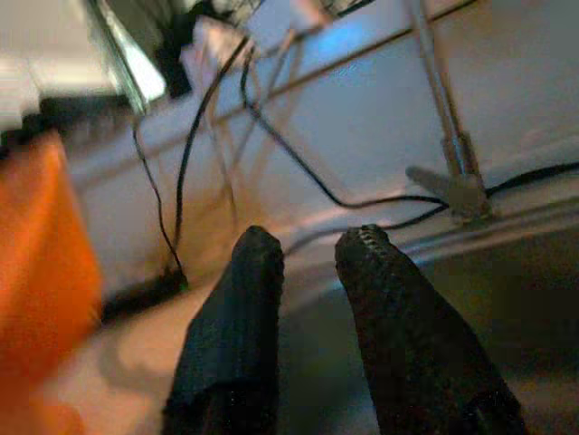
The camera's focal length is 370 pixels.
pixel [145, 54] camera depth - 0.489 m
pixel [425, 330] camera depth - 0.063 m
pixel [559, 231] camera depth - 0.304 m
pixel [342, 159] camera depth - 0.423 m
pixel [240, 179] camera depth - 0.469 m
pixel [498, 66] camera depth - 0.357 m
